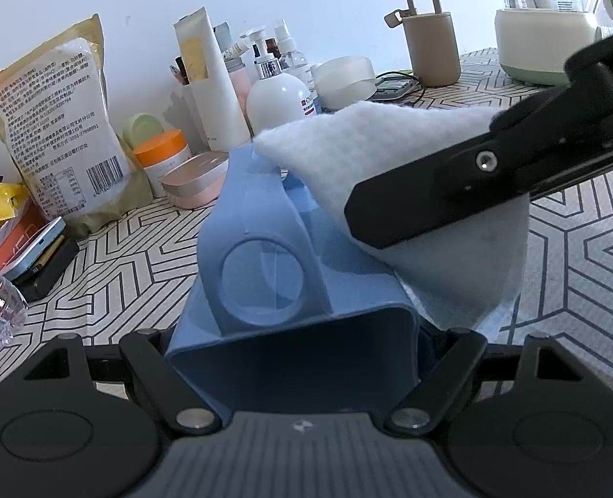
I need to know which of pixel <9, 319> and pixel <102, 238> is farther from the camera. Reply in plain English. That would be pixel <102, 238>.
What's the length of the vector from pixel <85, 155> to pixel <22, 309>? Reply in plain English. Best guess: 191 mm.
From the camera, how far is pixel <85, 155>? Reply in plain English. The camera is 355 mm from pixel <85, 155>.
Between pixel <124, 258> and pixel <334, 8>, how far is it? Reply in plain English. Close to 569 mm.
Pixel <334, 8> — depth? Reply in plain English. That's 559 mm.
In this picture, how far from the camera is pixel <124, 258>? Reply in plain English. 318 mm or so.
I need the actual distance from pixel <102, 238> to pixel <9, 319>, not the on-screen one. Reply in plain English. The distance is about 149 mm.
